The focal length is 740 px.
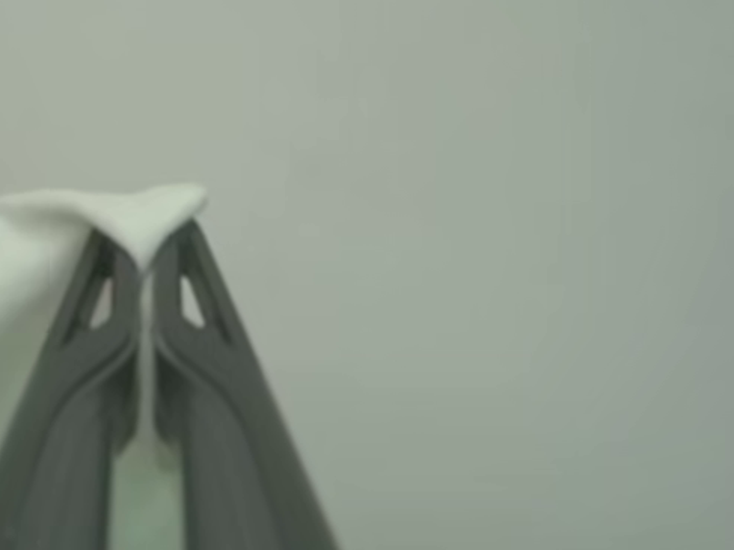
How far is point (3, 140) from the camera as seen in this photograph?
13.99 inches

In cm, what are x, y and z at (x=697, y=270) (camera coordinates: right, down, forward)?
(15.3, -0.4, 41.0)

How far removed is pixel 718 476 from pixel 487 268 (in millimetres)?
154

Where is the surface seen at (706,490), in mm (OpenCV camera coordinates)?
(162, 105, 435)

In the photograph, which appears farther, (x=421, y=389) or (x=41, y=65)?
(x=421, y=389)

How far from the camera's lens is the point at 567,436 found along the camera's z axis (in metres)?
0.421

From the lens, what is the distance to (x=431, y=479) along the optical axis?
42.2 cm

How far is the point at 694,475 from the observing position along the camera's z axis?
0.432 m

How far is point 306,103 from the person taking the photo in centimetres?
36.9

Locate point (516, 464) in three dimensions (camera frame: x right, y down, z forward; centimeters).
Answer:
(7.2, 9.5, 42.3)

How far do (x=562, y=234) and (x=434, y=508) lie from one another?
0.157 metres

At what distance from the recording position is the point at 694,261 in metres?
0.409

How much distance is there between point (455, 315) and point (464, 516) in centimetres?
10.9

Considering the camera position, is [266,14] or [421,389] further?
[421,389]

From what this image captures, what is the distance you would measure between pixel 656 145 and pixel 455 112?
93 millimetres

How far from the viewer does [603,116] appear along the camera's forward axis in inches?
15.29

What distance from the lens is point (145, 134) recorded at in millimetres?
364

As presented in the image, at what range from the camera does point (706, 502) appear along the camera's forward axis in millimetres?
437

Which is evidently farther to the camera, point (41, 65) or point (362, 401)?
point (362, 401)

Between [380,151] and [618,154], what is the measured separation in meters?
0.110

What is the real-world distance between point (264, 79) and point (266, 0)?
0.039 meters
